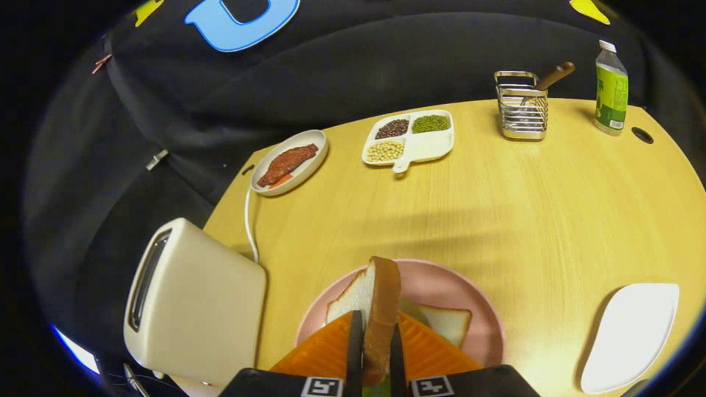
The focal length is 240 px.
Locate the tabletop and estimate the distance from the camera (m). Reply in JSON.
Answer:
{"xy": [526, 195], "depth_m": 0.237}

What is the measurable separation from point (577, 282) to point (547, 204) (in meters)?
0.113

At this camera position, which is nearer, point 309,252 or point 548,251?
point 548,251

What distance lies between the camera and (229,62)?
0.502 meters

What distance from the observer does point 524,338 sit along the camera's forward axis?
0.436 feet

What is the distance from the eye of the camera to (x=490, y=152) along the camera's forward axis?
0.315 meters

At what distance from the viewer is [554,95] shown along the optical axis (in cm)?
37.7

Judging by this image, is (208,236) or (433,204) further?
(433,204)

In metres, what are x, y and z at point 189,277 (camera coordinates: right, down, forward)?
(-0.176, 0.089, 0.200)

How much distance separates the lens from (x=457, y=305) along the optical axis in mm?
177

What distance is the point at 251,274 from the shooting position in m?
0.285

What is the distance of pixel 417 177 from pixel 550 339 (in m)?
0.292

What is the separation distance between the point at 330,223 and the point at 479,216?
0.675 ft

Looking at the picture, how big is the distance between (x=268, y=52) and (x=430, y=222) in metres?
0.589

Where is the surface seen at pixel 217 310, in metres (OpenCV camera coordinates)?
(-0.157, 0.138, 0.214)

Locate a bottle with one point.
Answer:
(611,90)

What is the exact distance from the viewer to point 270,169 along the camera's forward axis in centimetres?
52.9

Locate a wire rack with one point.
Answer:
(522, 105)

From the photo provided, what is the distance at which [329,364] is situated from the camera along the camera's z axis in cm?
7.7

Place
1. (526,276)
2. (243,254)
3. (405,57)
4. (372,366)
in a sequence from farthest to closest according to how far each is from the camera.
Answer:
(405,57), (243,254), (526,276), (372,366)
